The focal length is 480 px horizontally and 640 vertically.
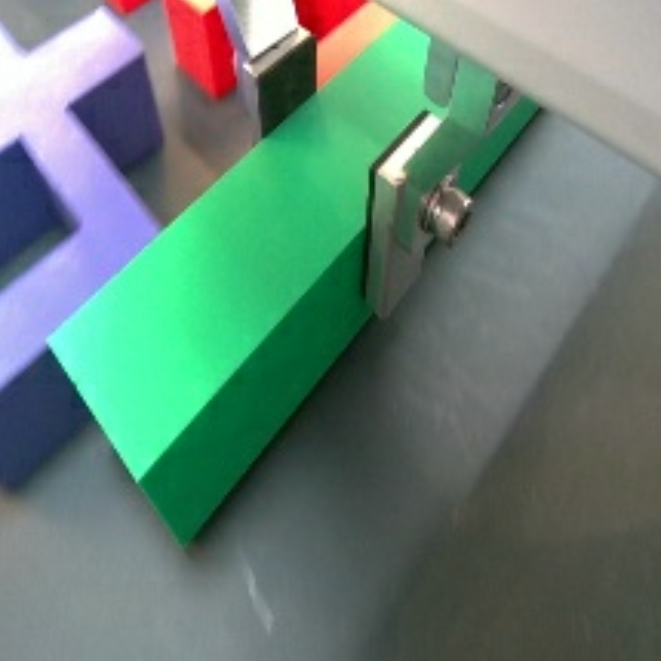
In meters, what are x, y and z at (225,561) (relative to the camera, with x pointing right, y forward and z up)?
(-0.028, 0.127, -0.047)

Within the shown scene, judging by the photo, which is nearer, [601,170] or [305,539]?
[305,539]

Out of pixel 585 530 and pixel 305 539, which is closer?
pixel 585 530

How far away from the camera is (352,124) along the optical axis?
15.1 cm

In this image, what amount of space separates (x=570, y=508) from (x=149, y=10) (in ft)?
0.798

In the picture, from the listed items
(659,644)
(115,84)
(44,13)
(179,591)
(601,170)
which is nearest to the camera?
(659,644)

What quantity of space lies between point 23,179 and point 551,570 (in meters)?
0.179

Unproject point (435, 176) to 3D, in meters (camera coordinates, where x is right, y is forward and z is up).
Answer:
(0.025, 0.118, 0.028)

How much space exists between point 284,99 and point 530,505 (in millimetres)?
109

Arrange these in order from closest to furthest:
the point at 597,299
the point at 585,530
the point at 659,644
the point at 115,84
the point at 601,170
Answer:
the point at 659,644 < the point at 585,530 < the point at 597,299 < the point at 115,84 < the point at 601,170

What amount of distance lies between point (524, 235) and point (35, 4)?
25.0cm

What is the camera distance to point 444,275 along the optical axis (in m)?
0.167

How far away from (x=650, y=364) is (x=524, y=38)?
83 mm

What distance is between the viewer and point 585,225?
17.7 cm

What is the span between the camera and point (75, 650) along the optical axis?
118 mm

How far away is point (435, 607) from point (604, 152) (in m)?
0.155

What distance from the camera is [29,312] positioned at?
0.406ft

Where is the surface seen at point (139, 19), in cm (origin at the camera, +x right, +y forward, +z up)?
(-9.4, 23.1, 11.5)

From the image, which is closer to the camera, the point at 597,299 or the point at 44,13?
the point at 597,299

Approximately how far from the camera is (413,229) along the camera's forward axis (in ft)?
0.409

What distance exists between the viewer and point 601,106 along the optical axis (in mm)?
62

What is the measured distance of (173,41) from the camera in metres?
0.209

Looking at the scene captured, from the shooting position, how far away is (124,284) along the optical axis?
0.409ft
